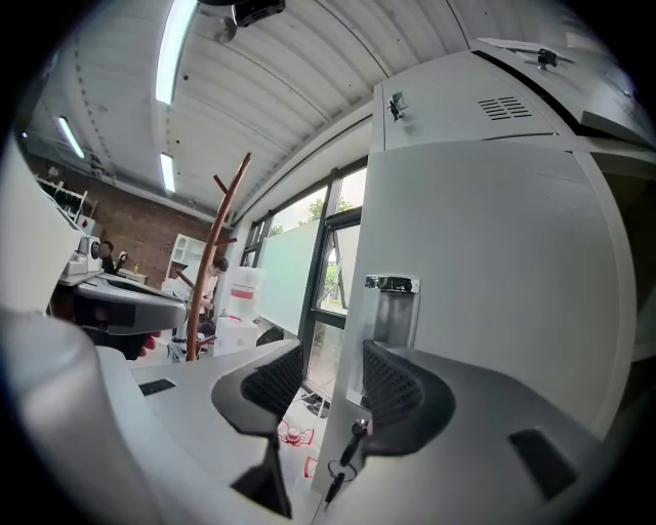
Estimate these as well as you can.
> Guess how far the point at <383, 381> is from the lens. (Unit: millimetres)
~65 millimetres
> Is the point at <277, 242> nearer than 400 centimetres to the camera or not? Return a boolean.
true
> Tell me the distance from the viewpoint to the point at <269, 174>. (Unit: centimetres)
~223.2 centimetres
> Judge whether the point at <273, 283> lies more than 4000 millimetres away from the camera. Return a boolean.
false
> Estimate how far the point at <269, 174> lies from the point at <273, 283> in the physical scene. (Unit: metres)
~1.746 metres
